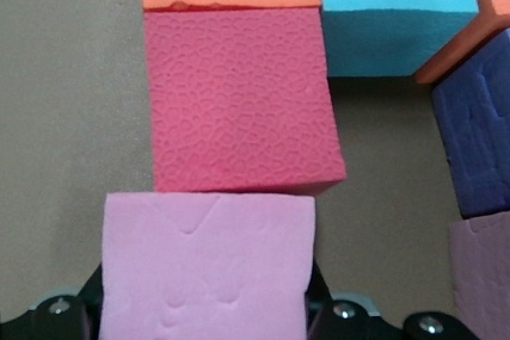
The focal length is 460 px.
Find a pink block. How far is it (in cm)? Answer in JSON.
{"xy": [207, 272], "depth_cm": 12.2}
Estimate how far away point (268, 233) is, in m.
0.126
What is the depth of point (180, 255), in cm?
12.3
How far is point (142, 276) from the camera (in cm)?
12.1
